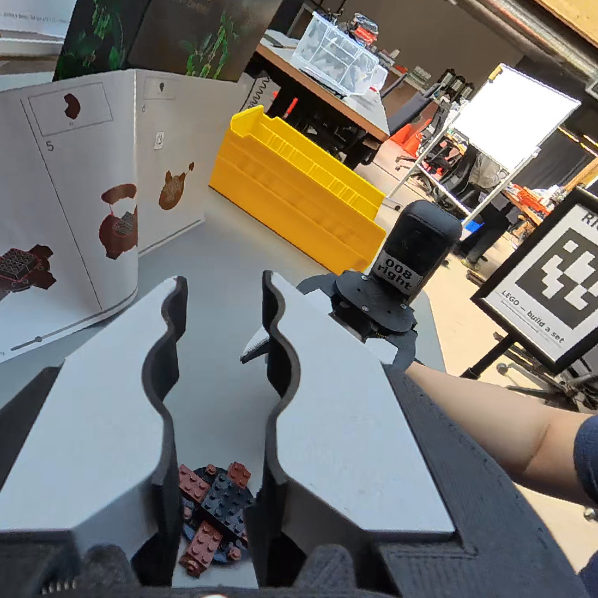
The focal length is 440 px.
Of the surface at <481, 351> and the surface at <464, 404>, the one nearer the lens is the surface at <464, 404>.
Taking depth into account, the surface at <227, 109> and the surface at <404, 552> are 52.1 centimeters apart.
From where the picture was taken, the surface at <404, 552> is about 6.3 centimeters away.
Between the surface at <227, 109> and the surface at <152, 153>, the one more in the foreground is the surface at <152, 153>.
